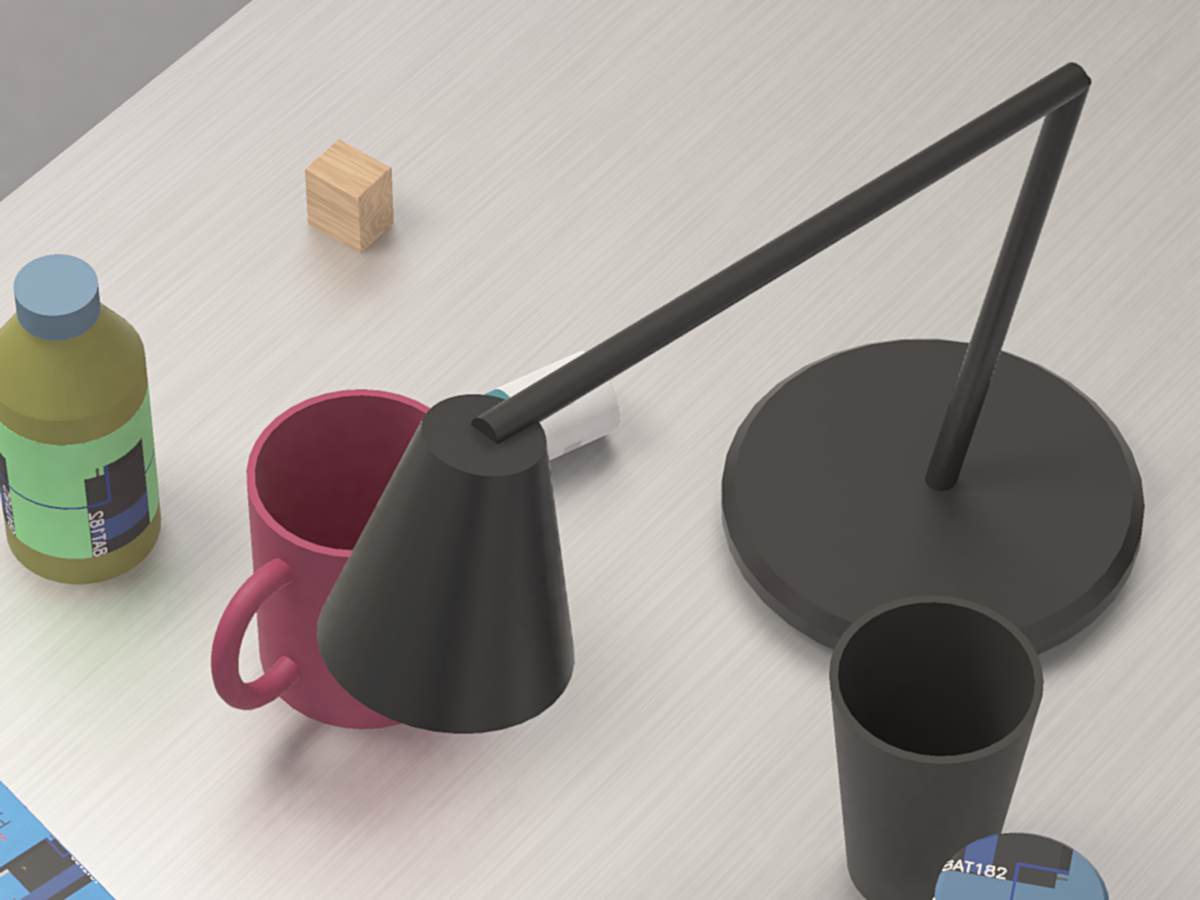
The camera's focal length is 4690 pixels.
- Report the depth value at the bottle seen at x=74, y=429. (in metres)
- It's 1.68 meters away.
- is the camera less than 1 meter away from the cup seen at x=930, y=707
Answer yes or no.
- No
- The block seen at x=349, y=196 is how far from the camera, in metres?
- The camera is 1.83 meters from the block seen at x=349, y=196.
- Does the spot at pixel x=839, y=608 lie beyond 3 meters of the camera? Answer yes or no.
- No
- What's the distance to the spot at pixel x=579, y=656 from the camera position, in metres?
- Approximately 1.72 meters.
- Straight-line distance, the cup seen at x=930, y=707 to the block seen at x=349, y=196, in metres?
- ~0.35 meters
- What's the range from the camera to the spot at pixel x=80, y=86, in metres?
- The depth is 2.23 meters.
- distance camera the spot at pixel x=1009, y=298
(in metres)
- Depth: 1.70 meters.
